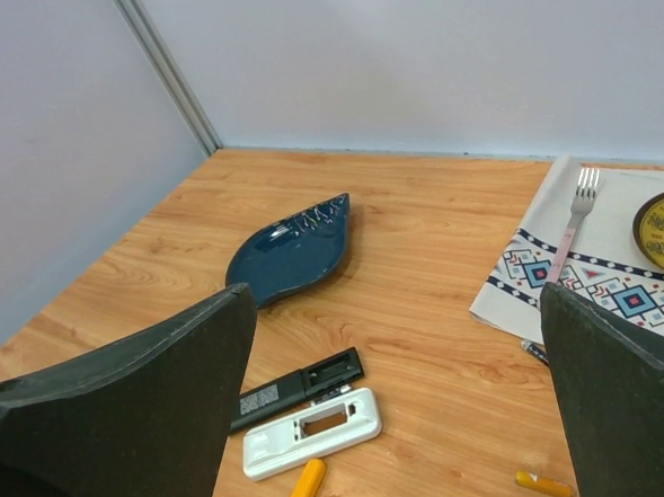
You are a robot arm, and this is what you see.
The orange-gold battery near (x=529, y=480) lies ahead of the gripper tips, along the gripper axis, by 1.5 centimetres.
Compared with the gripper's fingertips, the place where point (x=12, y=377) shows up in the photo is lower.
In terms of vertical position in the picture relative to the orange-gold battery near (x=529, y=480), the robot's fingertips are further up.
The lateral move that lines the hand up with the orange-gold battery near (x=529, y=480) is 10.9 centimetres to the right.
